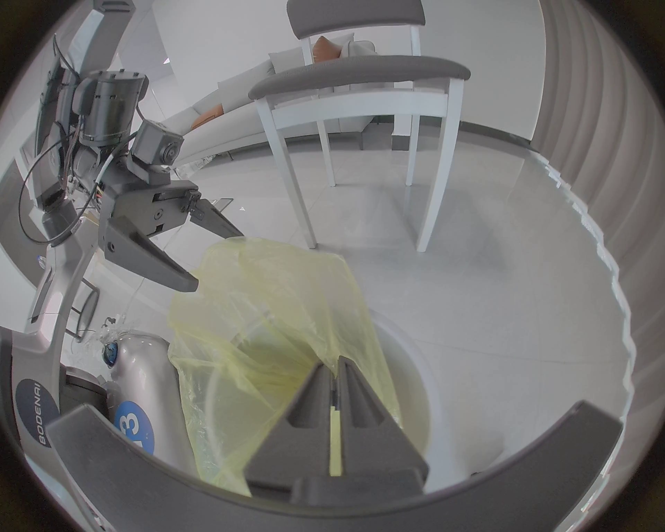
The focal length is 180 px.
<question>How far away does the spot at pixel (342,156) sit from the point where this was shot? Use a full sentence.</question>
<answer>Seen from the camera, the spot at pixel (342,156) lies at a depth of 984 mm.</answer>
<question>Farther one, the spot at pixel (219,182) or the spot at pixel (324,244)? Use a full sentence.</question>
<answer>Between the spot at pixel (219,182) and the spot at pixel (324,244), the greater distance from the camera belongs to the spot at pixel (219,182).</answer>
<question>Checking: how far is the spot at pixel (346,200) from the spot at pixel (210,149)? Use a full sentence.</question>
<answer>The direct distance between the spot at pixel (346,200) and the spot at pixel (210,149) works out to 1542 mm.</answer>
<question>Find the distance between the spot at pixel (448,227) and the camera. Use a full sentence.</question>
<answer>From the look of it, the spot at pixel (448,227) is 530 mm from the camera.</answer>
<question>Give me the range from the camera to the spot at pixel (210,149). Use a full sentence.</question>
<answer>From the look of it, the spot at pixel (210,149) is 1267 mm from the camera.</answer>
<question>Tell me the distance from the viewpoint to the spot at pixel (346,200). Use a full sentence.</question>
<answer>The camera is separated from the spot at pixel (346,200) by 697 mm.</answer>
